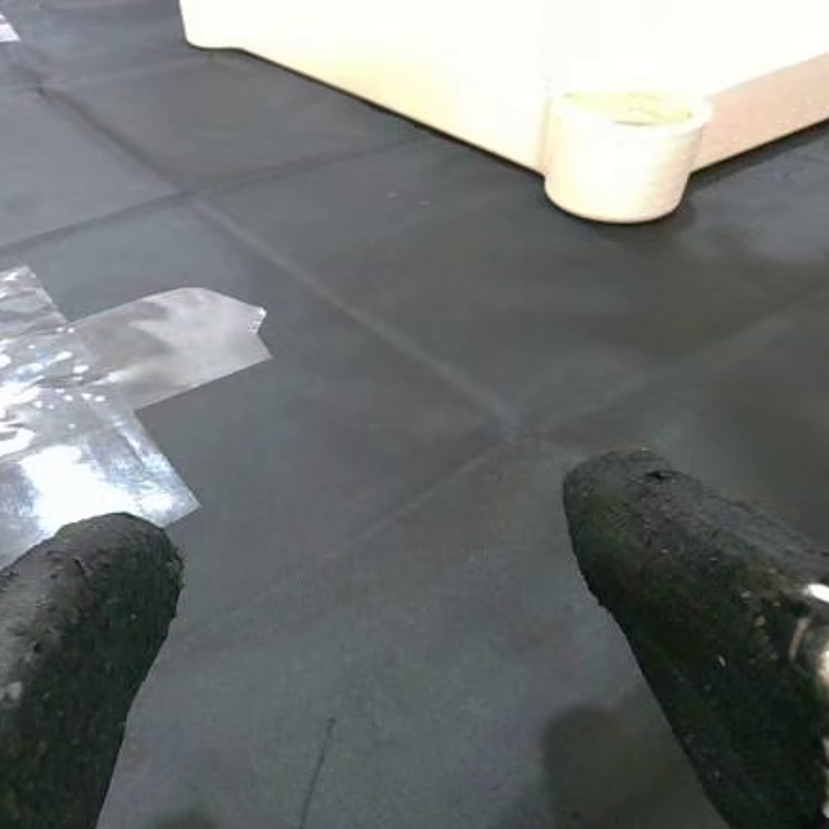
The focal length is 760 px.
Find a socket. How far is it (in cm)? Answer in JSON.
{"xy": [625, 152], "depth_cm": 28.4}
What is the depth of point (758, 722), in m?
0.06
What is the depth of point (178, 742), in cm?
15.4
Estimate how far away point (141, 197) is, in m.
0.33
